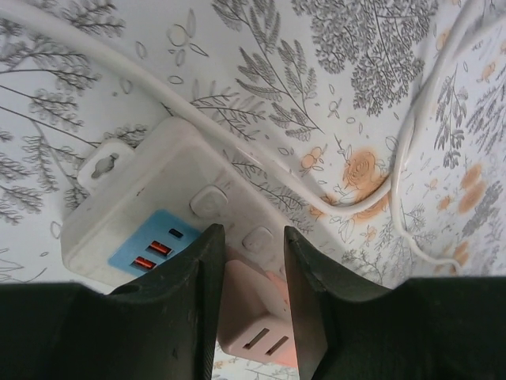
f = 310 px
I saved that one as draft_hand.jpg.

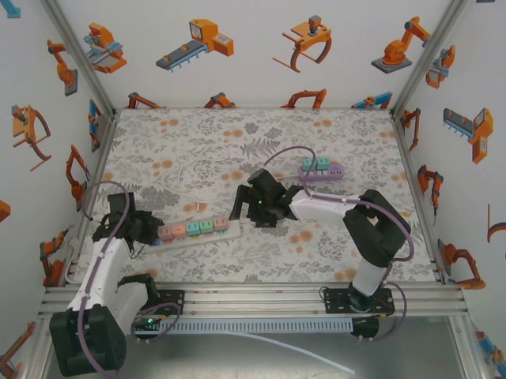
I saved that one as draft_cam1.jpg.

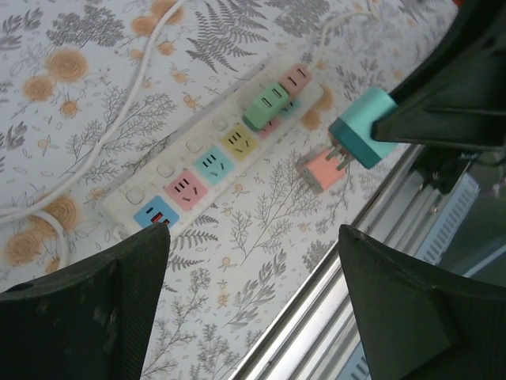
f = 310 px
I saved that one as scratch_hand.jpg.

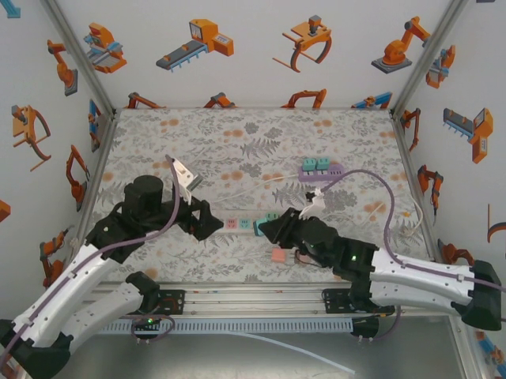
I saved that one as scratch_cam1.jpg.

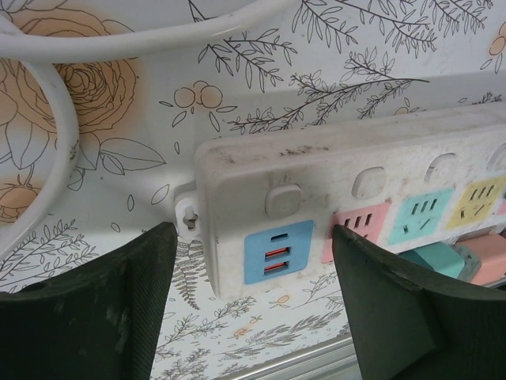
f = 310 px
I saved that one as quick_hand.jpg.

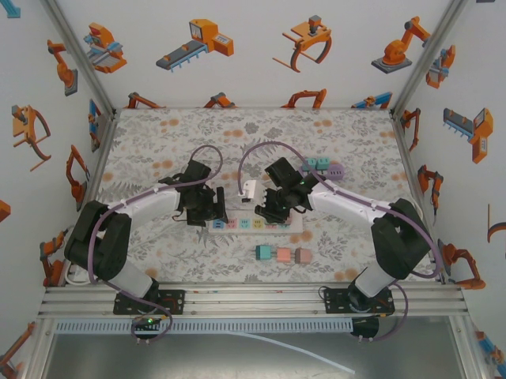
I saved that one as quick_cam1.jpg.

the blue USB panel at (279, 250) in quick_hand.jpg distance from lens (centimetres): 14.8
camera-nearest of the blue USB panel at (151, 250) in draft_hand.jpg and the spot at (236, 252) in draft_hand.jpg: blue USB panel at (151, 250) in draft_hand.jpg
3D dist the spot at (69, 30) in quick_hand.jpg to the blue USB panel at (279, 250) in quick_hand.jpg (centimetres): 11.7
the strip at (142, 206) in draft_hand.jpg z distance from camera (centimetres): 12.7
